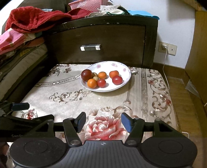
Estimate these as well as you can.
[request] In this image, is the big dark red fruit at x=87, y=74 narrower than 2 cm? Yes or no?
[reply] No
[request] The patterned cloth at x=72, y=95 to the dark drawer at x=98, y=39, how far?
[reply] Somewhere around 24.7 cm.
[request] What's the camera depth reading for the patterned cloth at x=72, y=95?
[reply] It's about 31.7 cm away.
[request] Say the depth of the plate at x=127, y=75.
[reply] Somewhere near 31.6 cm.
